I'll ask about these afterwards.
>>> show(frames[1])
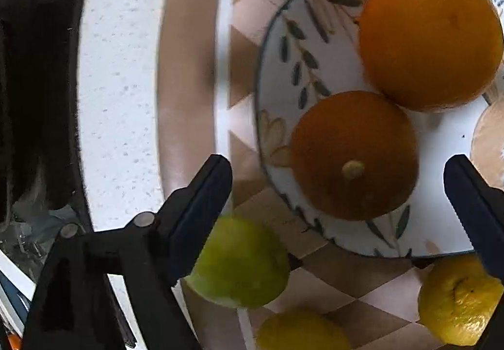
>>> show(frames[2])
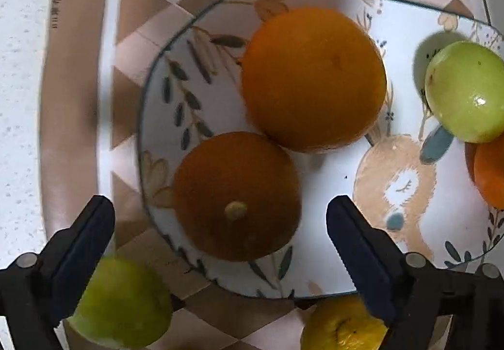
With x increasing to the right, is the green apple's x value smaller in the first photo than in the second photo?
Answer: no
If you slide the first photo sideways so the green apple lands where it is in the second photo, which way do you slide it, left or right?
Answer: left
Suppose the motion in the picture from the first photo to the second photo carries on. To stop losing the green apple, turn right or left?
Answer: left
